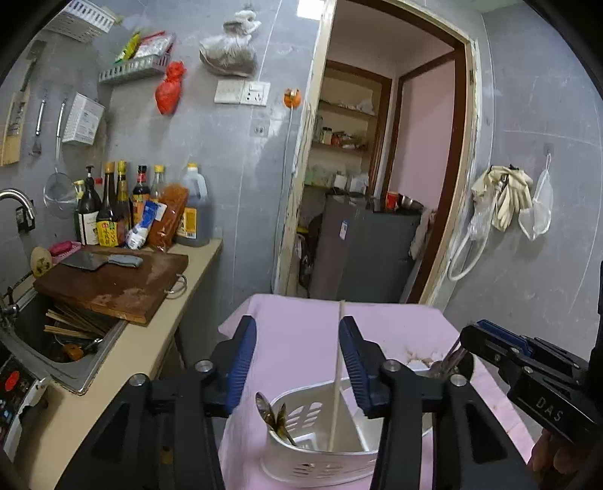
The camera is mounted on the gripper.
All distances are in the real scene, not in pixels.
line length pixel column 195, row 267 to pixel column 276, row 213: 0.329 meters
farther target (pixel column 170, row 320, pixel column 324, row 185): Pixel column 324, row 185
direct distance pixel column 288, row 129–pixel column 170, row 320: 0.633 meters
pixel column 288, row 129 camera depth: 0.650 meters
